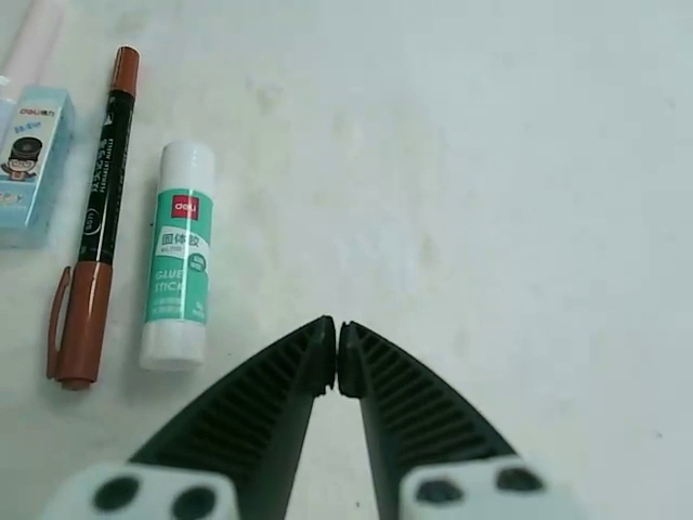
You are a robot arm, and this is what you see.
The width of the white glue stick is 2 cm.
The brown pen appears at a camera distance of 18 cm.
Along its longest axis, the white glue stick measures 8 cm.
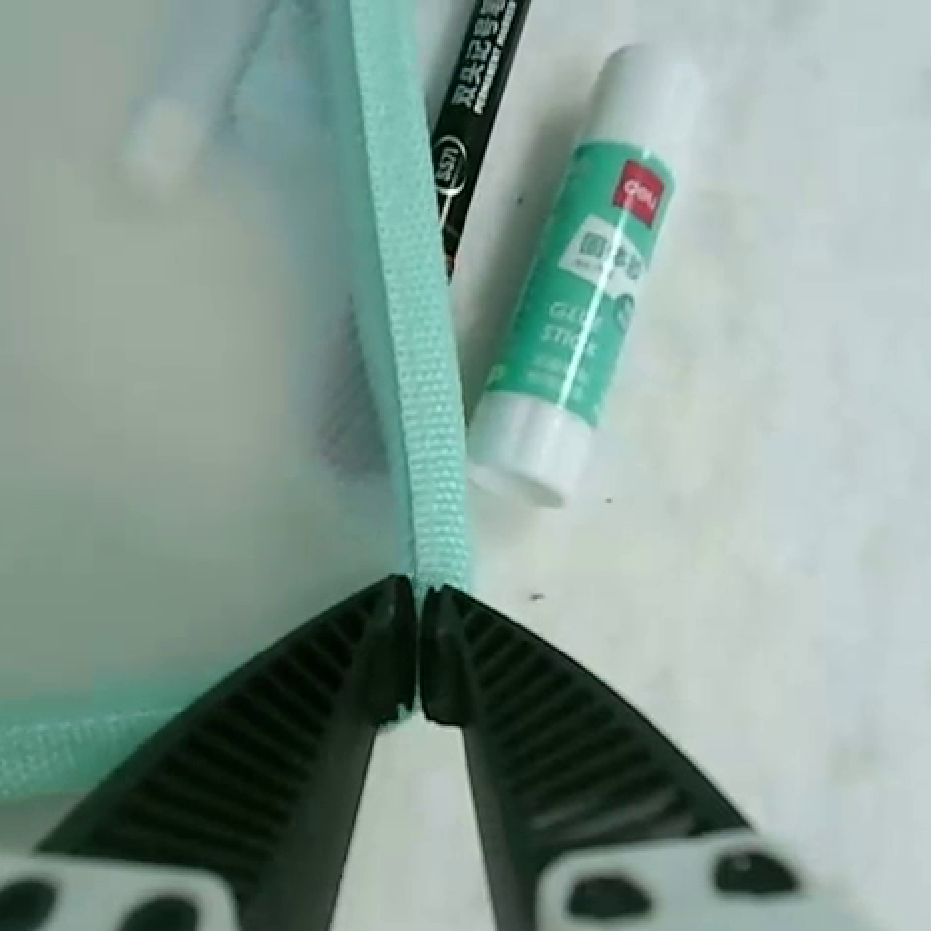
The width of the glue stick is 2 cm.
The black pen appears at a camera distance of 17 cm.
